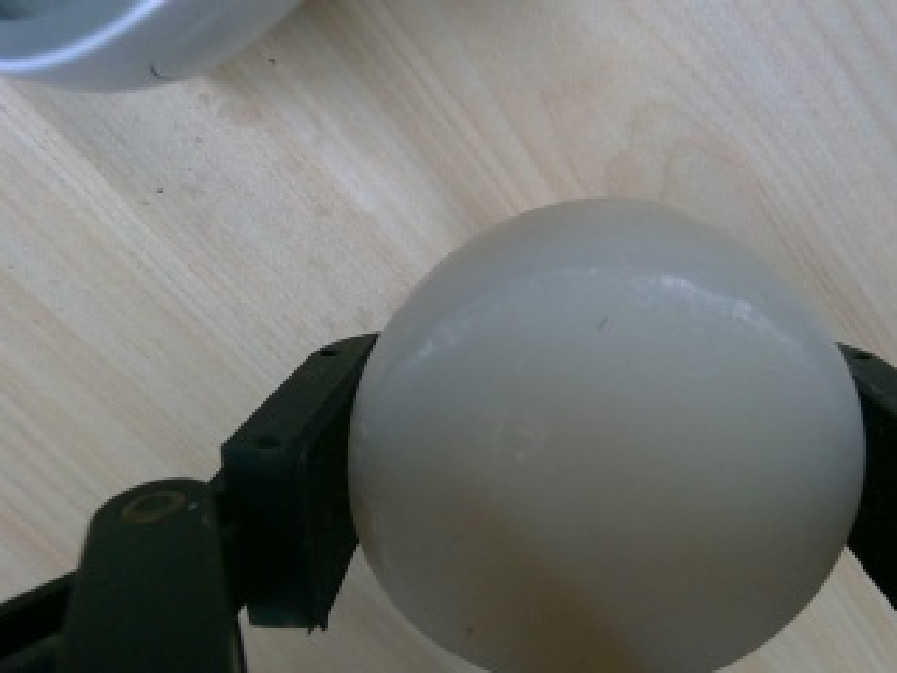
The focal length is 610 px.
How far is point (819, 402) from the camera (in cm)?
7.0
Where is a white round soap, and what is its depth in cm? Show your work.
Position in the image: (606, 444)
Edge pixels: (351, 437), (861, 437)
Apparent span = 861 − 351 = 510 px
Actual span ≈ 6.2 cm
Depth = focal length × actual span ÷ apparent span = 610 × 6.2 ÷ 510 = 7.4 cm
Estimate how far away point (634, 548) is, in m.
0.07
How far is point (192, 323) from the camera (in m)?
0.16
